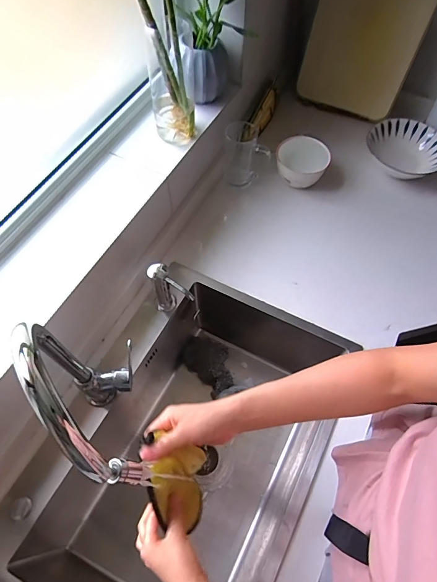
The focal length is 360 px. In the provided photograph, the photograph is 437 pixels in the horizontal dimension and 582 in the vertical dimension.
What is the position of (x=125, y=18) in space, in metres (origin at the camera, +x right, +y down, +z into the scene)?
(-0.151, -0.437, 0.655)

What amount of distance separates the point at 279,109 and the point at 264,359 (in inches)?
27.32

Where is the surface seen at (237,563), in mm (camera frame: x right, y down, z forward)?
(40, 575, 677)

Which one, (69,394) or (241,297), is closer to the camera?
(69,394)

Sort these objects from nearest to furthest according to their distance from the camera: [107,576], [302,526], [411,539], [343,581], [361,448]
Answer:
[411,539], [343,581], [361,448], [302,526], [107,576]

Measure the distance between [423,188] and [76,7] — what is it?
81.3cm

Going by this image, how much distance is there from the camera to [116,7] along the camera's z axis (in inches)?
25.30

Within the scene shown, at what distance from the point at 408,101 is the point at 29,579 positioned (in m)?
1.368

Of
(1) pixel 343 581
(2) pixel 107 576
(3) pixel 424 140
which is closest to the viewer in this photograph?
(1) pixel 343 581

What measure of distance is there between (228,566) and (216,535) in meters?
0.066

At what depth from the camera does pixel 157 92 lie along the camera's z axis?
0.769 m

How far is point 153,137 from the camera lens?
0.798m

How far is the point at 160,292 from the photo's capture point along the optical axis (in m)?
0.736

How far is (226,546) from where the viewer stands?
67.7 cm

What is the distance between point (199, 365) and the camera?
32.86 inches

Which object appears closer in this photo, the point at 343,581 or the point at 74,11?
the point at 343,581

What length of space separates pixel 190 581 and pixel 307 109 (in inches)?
44.70

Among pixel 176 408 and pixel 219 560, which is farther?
pixel 219 560

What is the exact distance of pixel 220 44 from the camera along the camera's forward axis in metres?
0.825

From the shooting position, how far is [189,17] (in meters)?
0.782

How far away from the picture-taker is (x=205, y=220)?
1.047m

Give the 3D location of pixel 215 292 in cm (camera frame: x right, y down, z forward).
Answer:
(-0.7, 1.0, 77.6)

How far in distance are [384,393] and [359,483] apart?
0.438 feet
